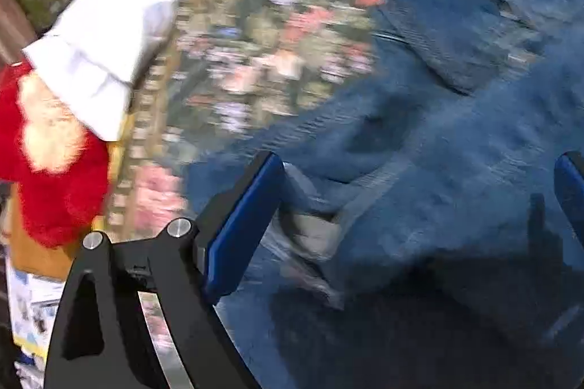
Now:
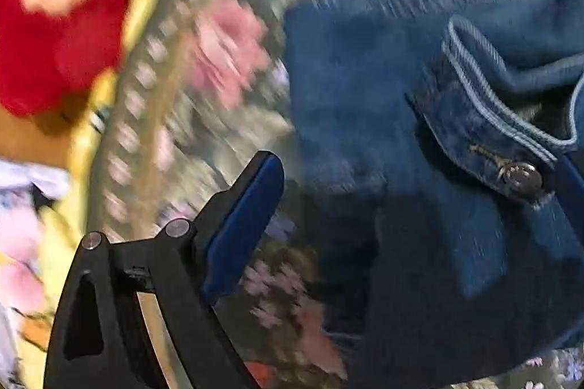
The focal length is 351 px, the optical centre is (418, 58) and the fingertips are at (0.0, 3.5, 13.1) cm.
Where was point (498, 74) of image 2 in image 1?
[302, 202]
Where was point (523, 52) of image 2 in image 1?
[344, 170]
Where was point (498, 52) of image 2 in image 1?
[312, 179]
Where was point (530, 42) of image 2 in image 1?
[349, 162]
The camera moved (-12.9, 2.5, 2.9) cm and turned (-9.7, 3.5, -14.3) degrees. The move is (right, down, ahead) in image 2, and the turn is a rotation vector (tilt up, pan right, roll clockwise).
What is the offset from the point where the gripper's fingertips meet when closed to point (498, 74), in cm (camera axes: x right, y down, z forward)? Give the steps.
Same point in image 1: (302, 202)
Lens distortion: too large to triangulate
Estimated depth ≈ 16.2 cm
Right of the camera = (x - centre x) · depth / focal length = (498 - 418) · 16.2 / 351 = 3.7 cm
Down from the camera = (y - centre y) · depth / focal length = (74 - 58) · 16.2 / 351 = 0.7 cm
Offset = (right, down, depth) - fingertips = (3.7, 0.7, 16.2) - (0.0, 3.5, 13.1) = (3.7, -2.8, 3.1) cm
Between the fingers? no
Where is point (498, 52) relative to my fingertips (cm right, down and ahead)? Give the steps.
Same point in image 1: (312, 179)
Lens distortion: noticeable, but triangulation still works here
With the camera's turn undone = (312, 179) rotated by (9.7, -3.5, 14.3) degrees = (273, 86)
Shift in x = 273 - 498 = -225 px
Pixels from centre = 273 - 418 = -145 px
Depth = (focal length · move right - pixels from centre · move ahead) / shift = (351 · (-12.9) - (-145) · 2.9) / (-225) = (-4527.9 - (-420.5)) / (-225) = -4107.4 / (-225) = 18.3 cm
Right of the camera = (x - centre x) · depth / focal length = (498 - 418) · 18.3 / 351 = 4.2 cm
Down from the camera = (y - centre y) · depth / focal length = (52 - 58) · 18.3 / 351 = -0.3 cm
Offset = (right, down, depth) - fingertips = (4.2, -0.3, 18.3) - (0.0, 3.5, 13.1) = (4.2, -3.8, 5.2) cm
Between the fingers? no
